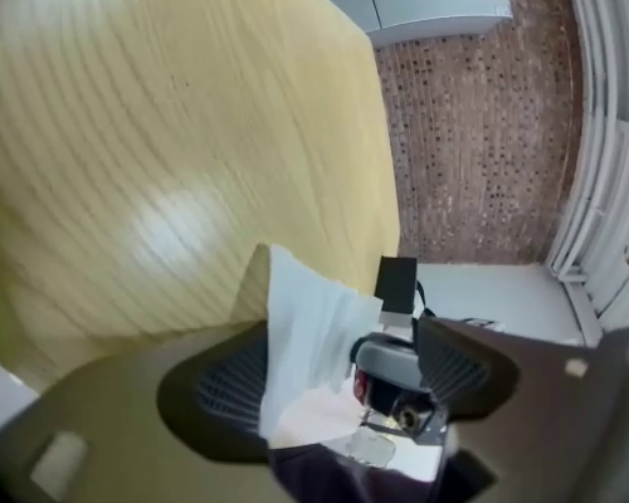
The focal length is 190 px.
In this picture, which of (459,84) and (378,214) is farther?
(459,84)

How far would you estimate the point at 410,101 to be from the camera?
1201mm

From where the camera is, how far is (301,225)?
142 millimetres

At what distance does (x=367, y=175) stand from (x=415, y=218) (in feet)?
6.564

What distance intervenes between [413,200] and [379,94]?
5.779 feet

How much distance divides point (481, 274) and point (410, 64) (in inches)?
96.15

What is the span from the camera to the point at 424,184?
1646mm

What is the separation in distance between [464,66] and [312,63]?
6.120ft

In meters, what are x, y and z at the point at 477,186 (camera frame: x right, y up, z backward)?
(1.595, 0.607, -1.378)

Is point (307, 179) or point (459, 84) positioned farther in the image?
point (459, 84)

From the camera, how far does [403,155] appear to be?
1.564m

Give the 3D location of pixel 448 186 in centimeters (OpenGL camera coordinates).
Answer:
(134.2, 63.3, -153.8)

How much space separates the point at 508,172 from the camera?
3.689 ft

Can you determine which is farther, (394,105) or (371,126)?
(394,105)

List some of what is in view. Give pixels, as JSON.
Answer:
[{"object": "tissue", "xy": [302, 333]}]

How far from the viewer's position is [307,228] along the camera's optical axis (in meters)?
0.149

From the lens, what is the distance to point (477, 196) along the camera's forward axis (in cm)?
144.1

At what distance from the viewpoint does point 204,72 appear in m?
0.061
